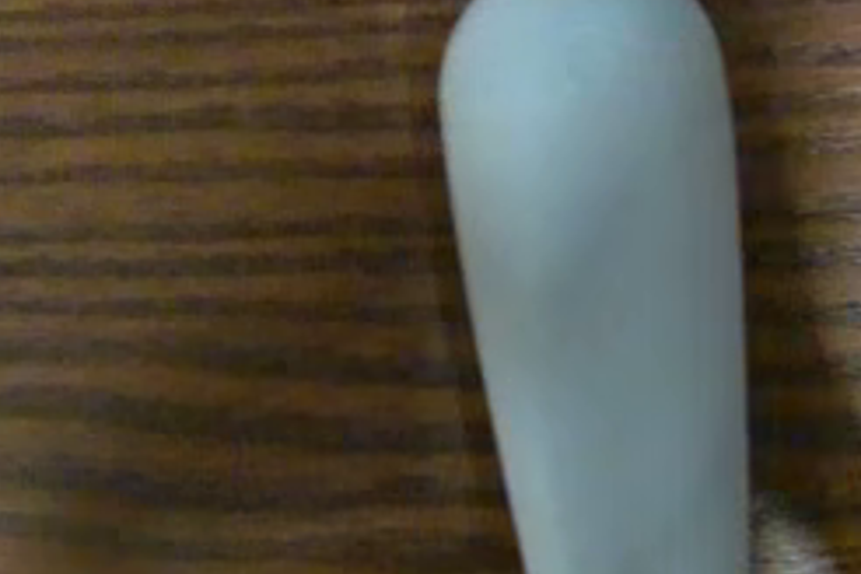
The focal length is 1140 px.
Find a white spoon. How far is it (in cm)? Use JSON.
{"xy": [582, 82], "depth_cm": 8.5}
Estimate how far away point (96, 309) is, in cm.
9.6
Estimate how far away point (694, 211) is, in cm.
8.9
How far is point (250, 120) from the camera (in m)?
0.093
